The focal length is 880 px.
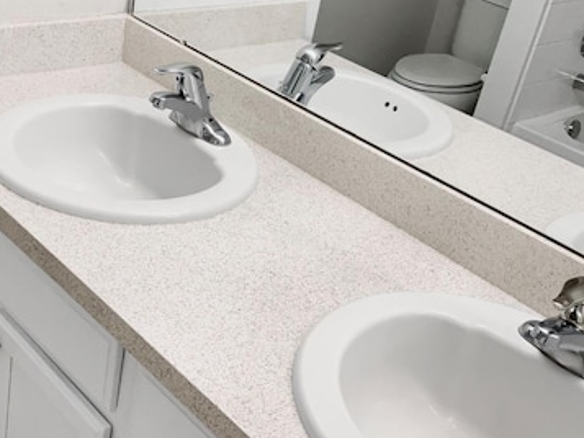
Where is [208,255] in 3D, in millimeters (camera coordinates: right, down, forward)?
(-112, 49, 1170)

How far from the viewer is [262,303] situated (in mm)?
1092

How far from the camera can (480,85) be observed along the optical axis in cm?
126

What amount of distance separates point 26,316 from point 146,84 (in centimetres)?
63

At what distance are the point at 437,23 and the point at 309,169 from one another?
0.33 m

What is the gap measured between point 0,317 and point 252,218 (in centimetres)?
42

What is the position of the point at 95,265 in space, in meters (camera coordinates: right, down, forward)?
(-0.25, 0.06, 1.10)

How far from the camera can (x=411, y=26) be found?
1.31 m

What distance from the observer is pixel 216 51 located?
5.46ft

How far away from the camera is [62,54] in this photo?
1.69m

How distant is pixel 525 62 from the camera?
1221 mm

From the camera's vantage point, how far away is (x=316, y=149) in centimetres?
145

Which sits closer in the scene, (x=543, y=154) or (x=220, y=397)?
(x=220, y=397)

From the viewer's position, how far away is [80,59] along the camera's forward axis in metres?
1.73

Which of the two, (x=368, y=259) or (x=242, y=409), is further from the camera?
(x=368, y=259)

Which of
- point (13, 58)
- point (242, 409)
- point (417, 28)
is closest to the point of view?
point (242, 409)

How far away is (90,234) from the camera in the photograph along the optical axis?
3.84 ft

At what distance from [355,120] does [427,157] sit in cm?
16

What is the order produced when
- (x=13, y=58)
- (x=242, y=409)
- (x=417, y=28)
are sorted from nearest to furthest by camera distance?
(x=242, y=409), (x=417, y=28), (x=13, y=58)

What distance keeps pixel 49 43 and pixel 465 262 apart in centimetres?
90

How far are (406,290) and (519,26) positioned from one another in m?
0.38

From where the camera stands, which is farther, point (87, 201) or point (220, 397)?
point (87, 201)

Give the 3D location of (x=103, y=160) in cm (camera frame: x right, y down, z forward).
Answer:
(-35, -11, 161)
